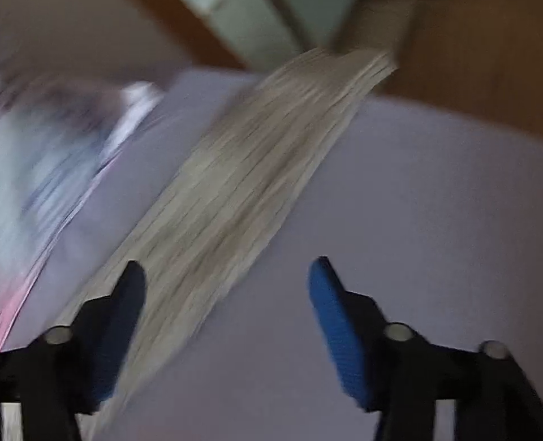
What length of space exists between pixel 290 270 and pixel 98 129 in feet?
0.730

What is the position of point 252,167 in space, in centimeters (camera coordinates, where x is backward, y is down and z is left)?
(-22.5, -3.5, 1.2)

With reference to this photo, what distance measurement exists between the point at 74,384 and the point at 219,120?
0.753 feet

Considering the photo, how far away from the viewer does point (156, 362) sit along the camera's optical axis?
204mm

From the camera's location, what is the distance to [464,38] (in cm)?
102.4

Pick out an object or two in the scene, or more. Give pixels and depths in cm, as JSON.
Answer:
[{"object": "sweater", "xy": [245, 172], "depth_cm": 22.6}, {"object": "sheet", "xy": [455, 234], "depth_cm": 15.0}]

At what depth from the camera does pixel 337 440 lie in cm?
13.8

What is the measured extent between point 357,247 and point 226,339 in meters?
0.088

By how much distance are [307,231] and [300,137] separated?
0.204ft

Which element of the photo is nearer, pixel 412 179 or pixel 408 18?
pixel 412 179

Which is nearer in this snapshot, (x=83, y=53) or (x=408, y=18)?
(x=83, y=53)

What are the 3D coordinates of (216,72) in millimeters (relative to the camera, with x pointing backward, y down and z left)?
(-300, -137, 49)

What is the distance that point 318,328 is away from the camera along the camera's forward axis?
0.168 m

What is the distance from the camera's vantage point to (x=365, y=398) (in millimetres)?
73

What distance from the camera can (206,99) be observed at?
0.288 m

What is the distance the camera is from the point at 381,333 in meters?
0.082

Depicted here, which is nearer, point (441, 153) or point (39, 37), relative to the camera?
point (441, 153)

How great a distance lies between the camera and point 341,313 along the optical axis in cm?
9.1
